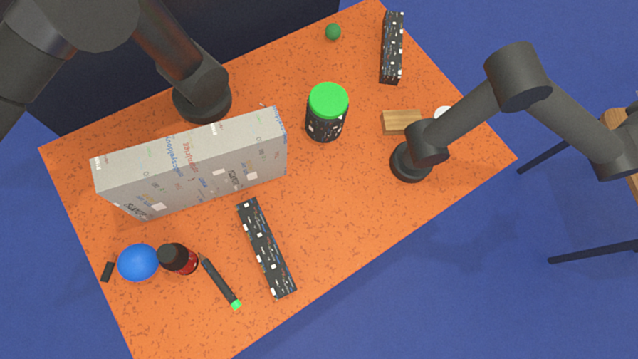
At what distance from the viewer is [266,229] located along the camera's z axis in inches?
26.05

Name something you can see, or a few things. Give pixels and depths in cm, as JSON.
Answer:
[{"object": "box", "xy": [391, 48], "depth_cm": 83.7}, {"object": "block", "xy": [398, 120], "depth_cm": 78.2}, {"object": "ball", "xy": [137, 262], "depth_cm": 59.5}, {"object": "bottle", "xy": [177, 258], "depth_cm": 56.8}]

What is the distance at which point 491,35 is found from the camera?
69.97 inches

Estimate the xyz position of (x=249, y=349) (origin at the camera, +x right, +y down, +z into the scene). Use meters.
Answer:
(-0.234, 0.572, 1.192)

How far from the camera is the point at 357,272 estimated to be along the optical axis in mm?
1312

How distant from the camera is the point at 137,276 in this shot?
599 mm

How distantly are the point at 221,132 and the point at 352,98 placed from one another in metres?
0.365

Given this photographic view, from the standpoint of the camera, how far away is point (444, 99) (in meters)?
0.843

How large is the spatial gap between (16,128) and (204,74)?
4.066 feet

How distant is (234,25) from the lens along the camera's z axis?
3.099ft

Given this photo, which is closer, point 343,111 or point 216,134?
point 216,134

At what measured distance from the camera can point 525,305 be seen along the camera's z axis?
1323mm

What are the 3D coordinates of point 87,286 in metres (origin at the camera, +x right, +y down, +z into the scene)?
(-0.796, 0.368, 1.217)

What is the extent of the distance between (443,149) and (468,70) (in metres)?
1.248

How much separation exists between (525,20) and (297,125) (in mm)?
1687

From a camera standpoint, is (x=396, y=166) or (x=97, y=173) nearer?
(x=97, y=173)

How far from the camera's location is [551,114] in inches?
20.52

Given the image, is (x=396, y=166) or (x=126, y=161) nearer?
(x=126, y=161)
